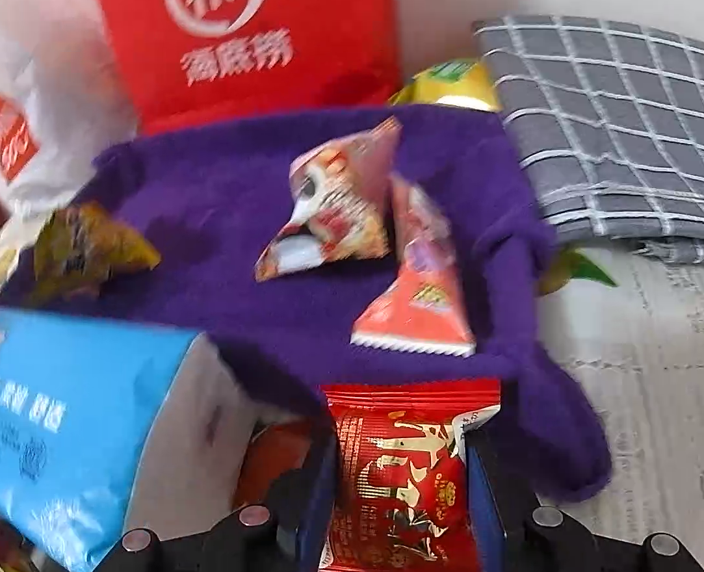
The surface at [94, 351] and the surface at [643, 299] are twenty-five centimetres apart.
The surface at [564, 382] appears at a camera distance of thirteen centimetres.
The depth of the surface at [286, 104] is twenty-nine centimetres.
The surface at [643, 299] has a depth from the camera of seventeen centimetres.
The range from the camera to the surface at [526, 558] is six centimetres.
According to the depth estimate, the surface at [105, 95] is thirty centimetres from the camera.
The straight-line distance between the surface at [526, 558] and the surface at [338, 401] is seven centimetres.
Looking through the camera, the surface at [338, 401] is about eleven centimetres away.
